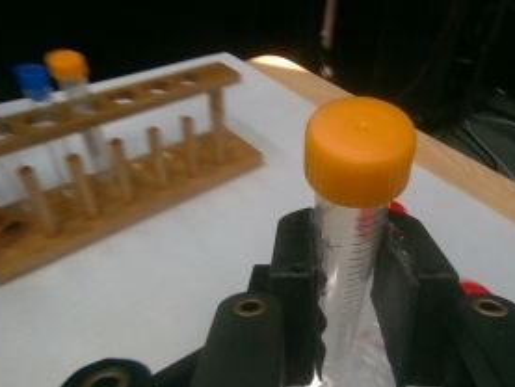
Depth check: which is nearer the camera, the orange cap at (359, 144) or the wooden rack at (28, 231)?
The orange cap
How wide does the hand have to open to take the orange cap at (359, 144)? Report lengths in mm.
16 millimetres
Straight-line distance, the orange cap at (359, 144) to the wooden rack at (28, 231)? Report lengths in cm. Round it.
32 centimetres
